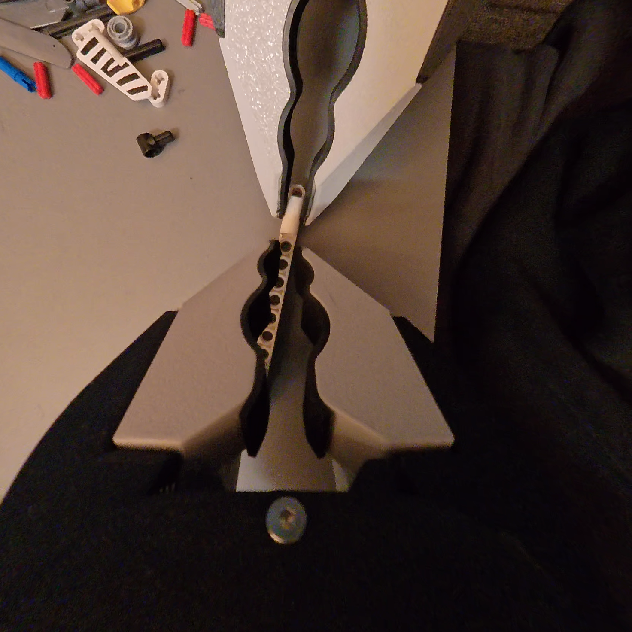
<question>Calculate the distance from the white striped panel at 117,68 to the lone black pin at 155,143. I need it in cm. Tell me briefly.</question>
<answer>I'd say 3.8 cm.</answer>
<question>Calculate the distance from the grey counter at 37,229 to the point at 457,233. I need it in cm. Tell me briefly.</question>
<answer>I'd say 23.0 cm.</answer>
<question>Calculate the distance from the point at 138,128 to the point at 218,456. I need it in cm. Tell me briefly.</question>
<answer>I'd say 15.1 cm.</answer>
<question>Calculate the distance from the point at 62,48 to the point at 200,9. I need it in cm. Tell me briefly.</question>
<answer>I'd say 6.5 cm.</answer>
